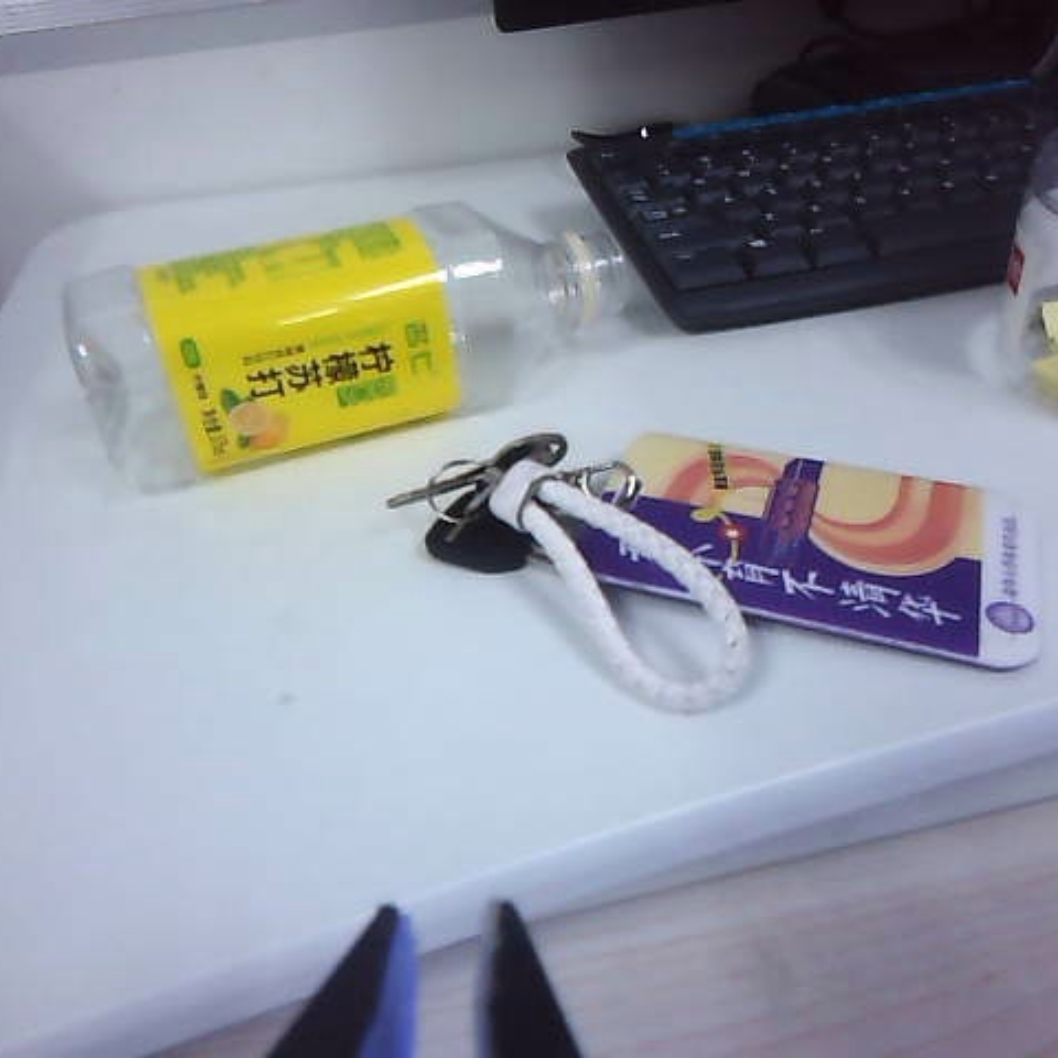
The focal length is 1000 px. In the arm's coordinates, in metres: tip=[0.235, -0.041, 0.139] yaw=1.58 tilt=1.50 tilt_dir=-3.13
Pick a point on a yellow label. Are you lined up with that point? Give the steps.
Yellow label: at (303, 340)
Where the gripper would land if lowered straight down: below the image
Error right in the image ~ -0.066 m
Error up in the image ~ 0.216 m
Image right, in the arm's axes = (cos(yaw), sin(yaw)) = (cos(1.58), sin(1.58)) = (-0.009, 1.000)
Image up, in the arm's axes = (-sin(yaw), cos(yaw)) = (-1.000, -0.009)
Move = error right * image right + error up * image up = -0.066 * (-0.009, 1.000) + 0.216 * (-1.000, -0.009) = (-0.215, -0.068) m
Goal = tip + move = (0.235, -0.041) + (-0.215, -0.068) = (0.020, -0.109) m
Length of the move = sqrt((-0.215)**2 + (-0.068)**2) = 0.225 m
Lined up (within 0.02 m)? 0.225 >= 0.02, so no
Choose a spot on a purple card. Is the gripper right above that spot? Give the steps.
Purple card: at (832, 547)
Where the gripper would land if lowered straight down: below the image
Error right in the image ~ 0.075 m
Error up in the image ~ 0.153 m
Image right, in the arm's axes = (cos(yaw), sin(yaw)) = (cos(1.58), sin(1.58)) = (-0.009, 1.000)
Image up, in the arm's axes = (-sin(yaw), cos(yaw)) = (-1.000, -0.009)
Move = error right * image right + error up * image up = 0.075 * (-0.009, 1.000) + 0.153 * (-1.000, -0.009) = (-0.154, 0.074) m
Goal = tip + move = (0.235, -0.041) + (-0.154, 0.074) = (0.081, 0.033) m
Length of the move = sqrt((-0.154)**2 + 0.074**2) = 0.171 m
Lined up (within 0.02 m)? 0.171 >= 0.02, so no
